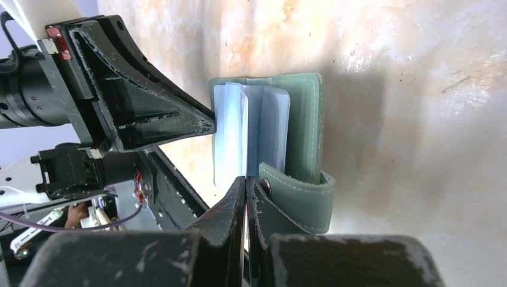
Q1. which way to nudge the arm for the card holder seen at (x=308, y=201), left or right
A1. right

Q2. depth from camera for the card holder seen at (x=308, y=201)
(Unit: inches) Digits only.
A2. 4.4

